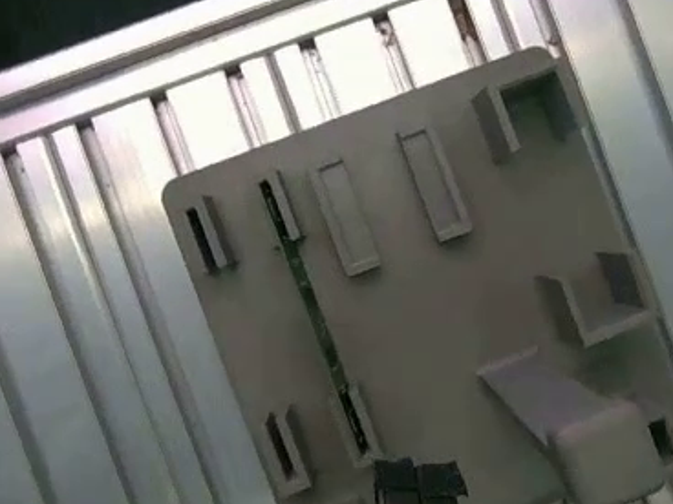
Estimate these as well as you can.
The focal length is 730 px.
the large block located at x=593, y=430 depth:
0.219 metres
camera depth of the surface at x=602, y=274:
0.350 metres
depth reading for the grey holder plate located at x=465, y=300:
0.353 metres
